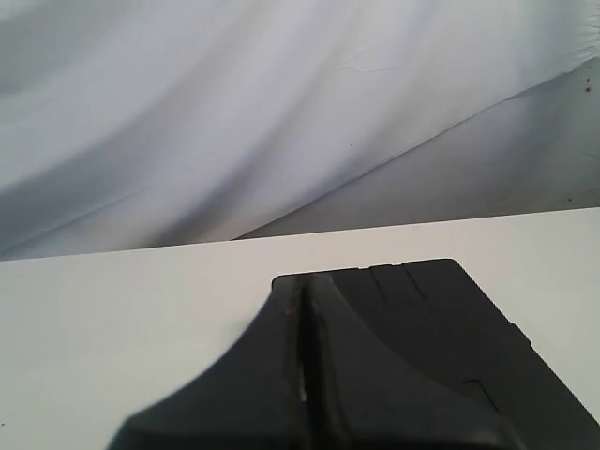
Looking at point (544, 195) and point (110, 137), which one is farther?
point (544, 195)

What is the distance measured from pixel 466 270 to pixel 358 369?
57.6 centimetres

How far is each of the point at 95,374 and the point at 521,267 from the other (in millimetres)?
519

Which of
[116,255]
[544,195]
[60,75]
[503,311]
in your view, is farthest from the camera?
[544,195]

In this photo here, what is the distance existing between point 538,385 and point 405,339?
0.104 meters

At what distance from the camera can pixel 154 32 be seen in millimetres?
847

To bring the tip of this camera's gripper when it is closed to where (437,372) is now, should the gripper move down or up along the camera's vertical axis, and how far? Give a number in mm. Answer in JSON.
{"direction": "down", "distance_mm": 100}

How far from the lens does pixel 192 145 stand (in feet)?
3.000

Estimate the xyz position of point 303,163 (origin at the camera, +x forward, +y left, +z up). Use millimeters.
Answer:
(957, -10, 85)

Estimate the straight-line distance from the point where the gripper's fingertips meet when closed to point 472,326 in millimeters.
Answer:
343

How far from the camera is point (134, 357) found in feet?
1.621

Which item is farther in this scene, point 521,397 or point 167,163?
point 167,163

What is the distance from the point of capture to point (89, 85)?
34.05 inches

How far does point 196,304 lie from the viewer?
0.578 meters

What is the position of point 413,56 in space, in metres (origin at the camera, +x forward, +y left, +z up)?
(0.914, -0.227, 0.291)

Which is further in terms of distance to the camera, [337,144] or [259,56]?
[337,144]

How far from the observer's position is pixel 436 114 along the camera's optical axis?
96.2cm

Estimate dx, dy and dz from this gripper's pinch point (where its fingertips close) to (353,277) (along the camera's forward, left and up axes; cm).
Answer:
(38.6, -5.9, -4.8)

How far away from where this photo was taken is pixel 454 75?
0.937 m

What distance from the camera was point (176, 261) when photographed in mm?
685

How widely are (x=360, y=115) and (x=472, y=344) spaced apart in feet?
2.031

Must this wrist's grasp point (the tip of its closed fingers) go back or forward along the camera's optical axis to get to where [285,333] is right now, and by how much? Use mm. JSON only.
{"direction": "back", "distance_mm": 34}

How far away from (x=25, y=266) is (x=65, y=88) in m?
0.349

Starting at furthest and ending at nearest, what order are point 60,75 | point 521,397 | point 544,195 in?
point 544,195, point 60,75, point 521,397

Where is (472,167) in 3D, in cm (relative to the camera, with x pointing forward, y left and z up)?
(101.2, -37.9, 8.1)

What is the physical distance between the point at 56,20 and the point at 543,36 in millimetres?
920

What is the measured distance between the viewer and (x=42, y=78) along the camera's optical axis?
85.7cm
